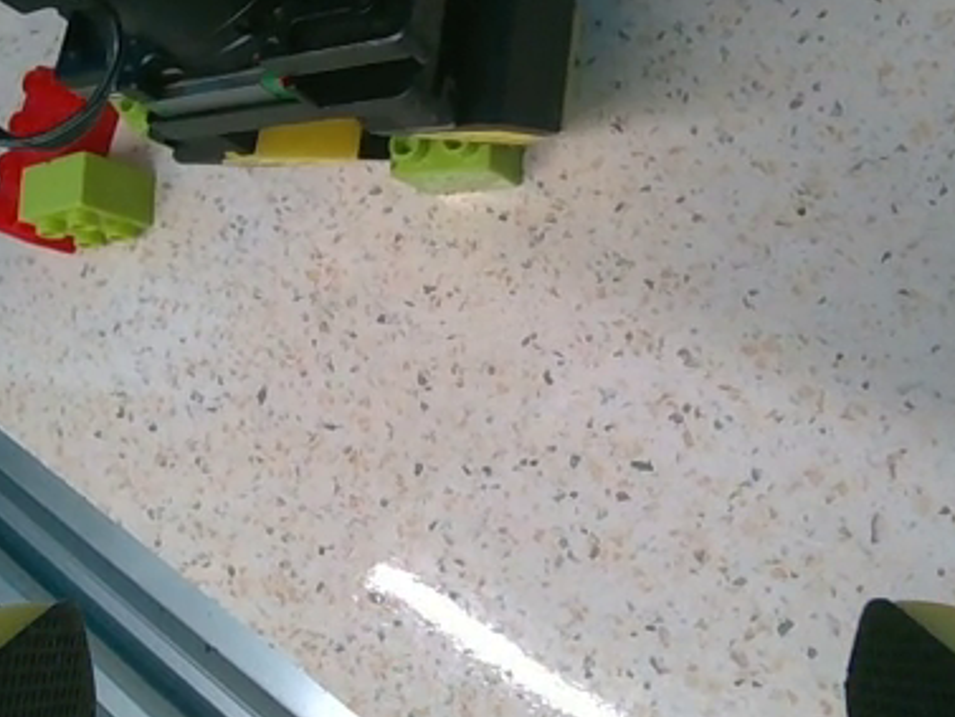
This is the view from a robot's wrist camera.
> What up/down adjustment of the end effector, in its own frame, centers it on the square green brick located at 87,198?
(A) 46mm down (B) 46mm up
A
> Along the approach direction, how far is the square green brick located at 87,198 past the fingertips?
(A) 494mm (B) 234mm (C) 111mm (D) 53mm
B
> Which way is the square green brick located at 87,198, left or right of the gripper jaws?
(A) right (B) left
B
